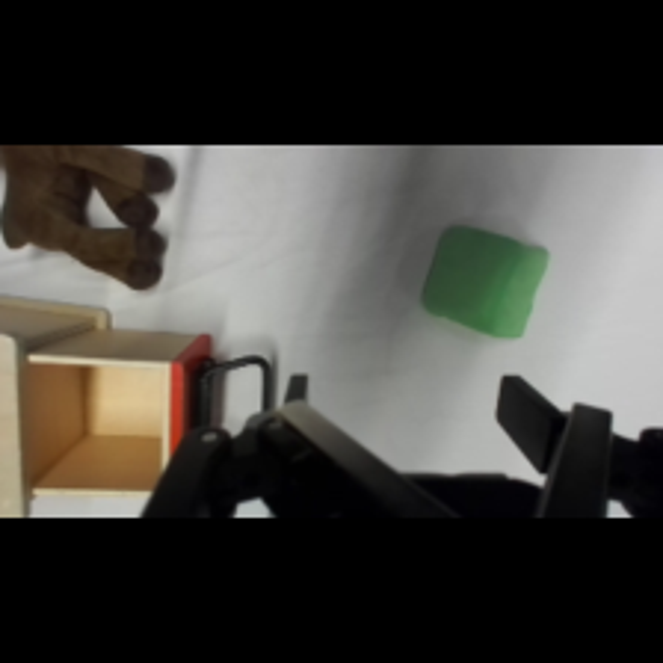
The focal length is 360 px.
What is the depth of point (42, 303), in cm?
33.7
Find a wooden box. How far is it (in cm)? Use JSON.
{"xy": [93, 415], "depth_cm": 35.4}
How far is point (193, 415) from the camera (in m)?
0.305
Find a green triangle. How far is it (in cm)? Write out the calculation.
Pixel: (483, 279)
Opposite edges: (431, 263), (534, 298)
Size in pixels = √((534 - 431)² + (298 - 263)²) = 109 px
Real size ≈ 9.6 cm
Distance = focal length × real size / size in pixels = 360 × 9.6 / 109 = 31.7 cm
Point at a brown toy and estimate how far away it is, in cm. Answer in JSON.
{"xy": [51, 202], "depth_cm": 28.3}
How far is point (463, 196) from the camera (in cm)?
31.8
